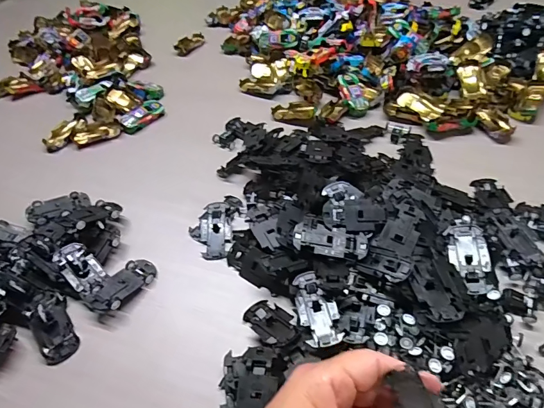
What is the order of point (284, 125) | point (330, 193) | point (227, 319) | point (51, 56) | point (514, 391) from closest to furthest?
point (514, 391)
point (227, 319)
point (330, 193)
point (284, 125)
point (51, 56)

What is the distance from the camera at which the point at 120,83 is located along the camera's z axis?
594 millimetres

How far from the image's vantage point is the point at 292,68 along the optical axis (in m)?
0.58

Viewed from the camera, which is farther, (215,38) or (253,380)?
(215,38)

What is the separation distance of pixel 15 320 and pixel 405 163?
0.42 meters

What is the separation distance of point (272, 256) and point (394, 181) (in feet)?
0.46

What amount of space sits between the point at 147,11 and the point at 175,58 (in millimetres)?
202

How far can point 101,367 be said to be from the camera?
1.086 ft

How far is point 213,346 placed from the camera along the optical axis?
331 millimetres

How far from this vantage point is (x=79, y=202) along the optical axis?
46.1cm

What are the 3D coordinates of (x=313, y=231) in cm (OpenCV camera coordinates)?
(3.7, 2.4, 35.7)

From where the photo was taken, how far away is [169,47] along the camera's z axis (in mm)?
698

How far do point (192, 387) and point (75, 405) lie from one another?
0.09 metres

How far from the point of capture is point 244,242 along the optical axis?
38.8 cm

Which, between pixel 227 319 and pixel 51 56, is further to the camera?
pixel 51 56

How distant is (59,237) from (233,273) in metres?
0.19

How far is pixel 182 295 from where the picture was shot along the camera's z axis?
1.210ft

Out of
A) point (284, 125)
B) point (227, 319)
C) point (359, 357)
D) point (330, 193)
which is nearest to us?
point (359, 357)

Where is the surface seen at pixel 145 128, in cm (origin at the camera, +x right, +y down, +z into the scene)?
(-17.4, -10.4, 54.8)

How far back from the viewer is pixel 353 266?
13.57 inches

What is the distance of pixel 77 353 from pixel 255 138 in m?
0.30

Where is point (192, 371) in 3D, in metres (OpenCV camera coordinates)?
(-0.063, 0.134, 0.318)
